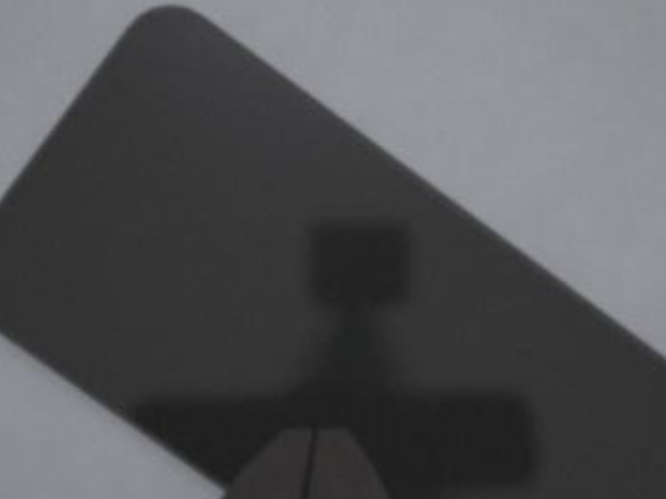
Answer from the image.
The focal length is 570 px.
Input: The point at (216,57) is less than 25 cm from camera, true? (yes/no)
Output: Yes.
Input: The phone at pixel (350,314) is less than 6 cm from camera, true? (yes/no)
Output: No.
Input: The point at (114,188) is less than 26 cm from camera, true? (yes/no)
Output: Yes.
